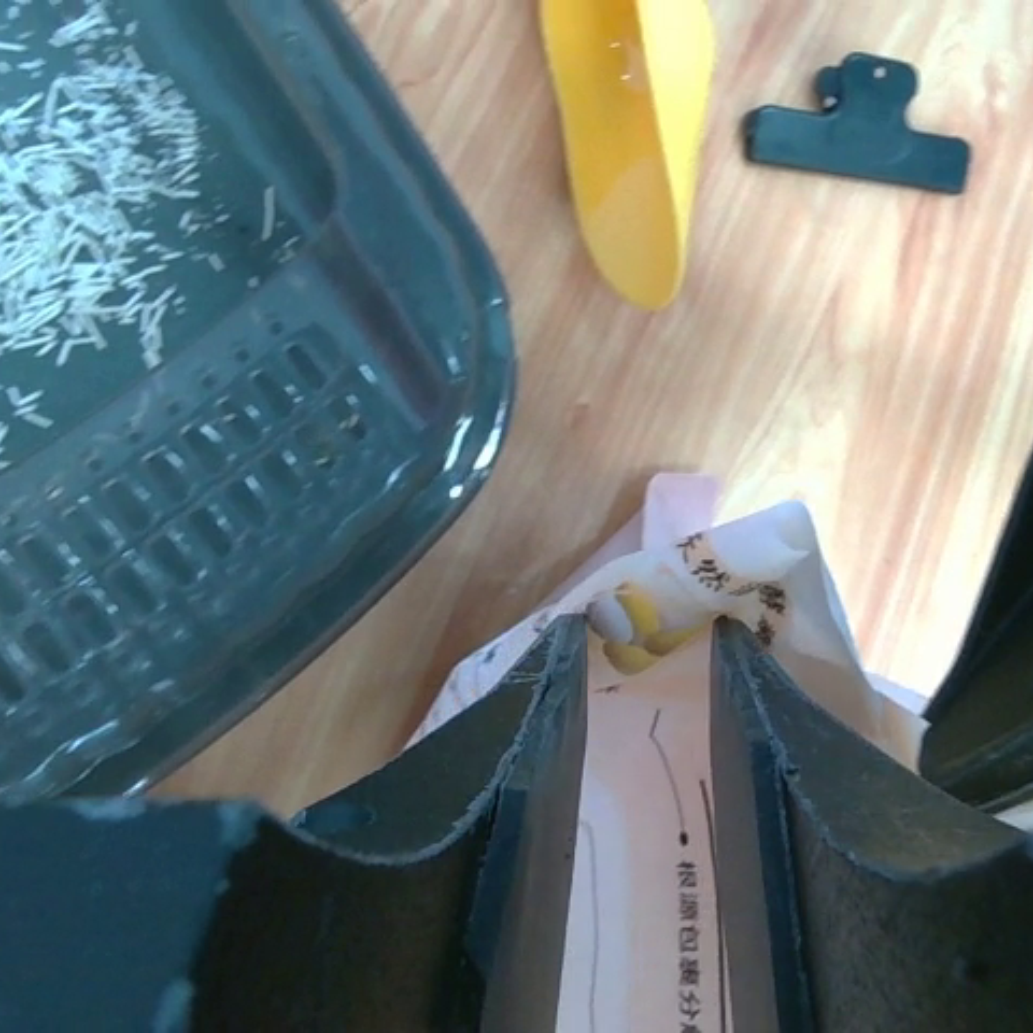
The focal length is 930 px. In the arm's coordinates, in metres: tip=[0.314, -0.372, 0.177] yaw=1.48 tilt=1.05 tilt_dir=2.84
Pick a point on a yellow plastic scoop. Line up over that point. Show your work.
Yellow plastic scoop: at (629, 48)
Where the gripper would land: (646, 634)
Offset right in the image ≈ 0.031 m
Offset up in the image ≈ 0.177 m
Image right, in the arm's axes = (cos(yaw), sin(yaw)) = (cos(1.48), sin(1.48)) = (0.091, 0.996)
Image up, in the arm's axes = (-sin(yaw), cos(yaw)) = (-0.996, 0.091)
Move = offset right · image right + offset up · image up = 0.031 · (0.091, 0.996) + 0.177 · (-0.996, 0.091) = (-0.173, 0.047) m
Target = tip + move = (0.314, -0.372) + (-0.173, 0.047) = (0.141, -0.325) m
Distance to move = √((-0.173)² + 0.047²) = 0.179 m
Lined up before the move (within 0.02 m)? 0.179 ≥ 0.02, so no
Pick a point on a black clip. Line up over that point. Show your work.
Black clip: at (851, 140)
Where the gripper would land: (646, 634)
Offset right in the image ≈ 0.137 m
Offset up in the image ≈ 0.192 m
Image right, in the arm's axes = (cos(yaw), sin(yaw)) = (cos(1.48), sin(1.48)) = (0.091, 0.996)
Image up, in the arm's axes = (-sin(yaw), cos(yaw)) = (-0.996, 0.091)
Move = offset right · image right + offset up · image up = 0.137 · (0.091, 0.996) + 0.192 · (-0.996, 0.091) = (-0.179, 0.154) m
Target = tip + move = (0.314, -0.372) + (-0.179, 0.154) = (0.135, -0.218) m
Distance to move = √((-0.179)² + 0.154²) = 0.236 m
Lined up before the move (within 0.02 m)? 0.236 ≥ 0.02, so no
